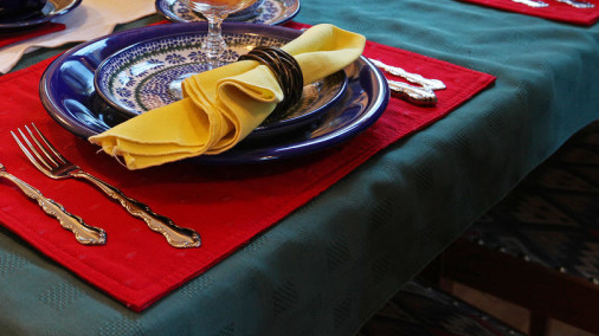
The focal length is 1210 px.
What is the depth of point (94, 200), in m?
0.898
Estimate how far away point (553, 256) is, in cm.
134.2
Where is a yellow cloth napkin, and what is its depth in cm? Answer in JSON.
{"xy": [225, 102], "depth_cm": 89.8}
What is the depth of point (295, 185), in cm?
91.3
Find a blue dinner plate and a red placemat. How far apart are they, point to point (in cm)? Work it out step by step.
Blue dinner plate: at (309, 139), depth ≈ 92.7 cm
Red placemat: at (162, 186), depth ≈ 90.9 cm
Offset across the image ≈ 11.7 cm
Depth offset = 92.7 - 90.9 = 1.8 cm
Straight-line distance = sqrt(offset across the image^2 + depth offset^2) = sqrt(11.7^2 + 1.8^2) = 11.8 cm
